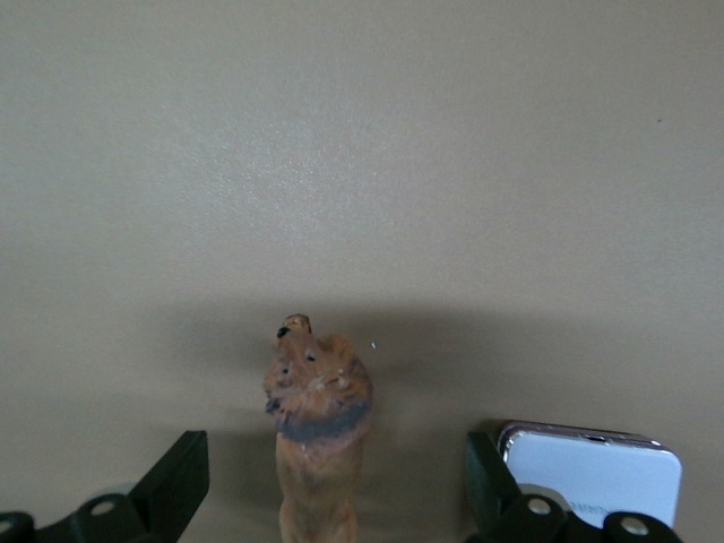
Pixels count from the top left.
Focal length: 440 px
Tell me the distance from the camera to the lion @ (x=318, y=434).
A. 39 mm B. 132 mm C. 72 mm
B. 132 mm
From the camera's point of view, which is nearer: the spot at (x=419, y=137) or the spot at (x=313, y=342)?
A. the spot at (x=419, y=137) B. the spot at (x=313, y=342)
B. the spot at (x=313, y=342)
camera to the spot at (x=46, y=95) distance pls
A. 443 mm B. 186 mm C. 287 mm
B. 186 mm
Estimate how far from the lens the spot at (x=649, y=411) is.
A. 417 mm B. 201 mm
B. 201 mm
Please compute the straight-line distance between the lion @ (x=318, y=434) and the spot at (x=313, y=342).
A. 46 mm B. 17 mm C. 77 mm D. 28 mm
D. 28 mm
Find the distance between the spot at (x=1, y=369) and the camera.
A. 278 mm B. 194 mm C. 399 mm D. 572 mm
B. 194 mm
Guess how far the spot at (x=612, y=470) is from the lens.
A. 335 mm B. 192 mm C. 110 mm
B. 192 mm
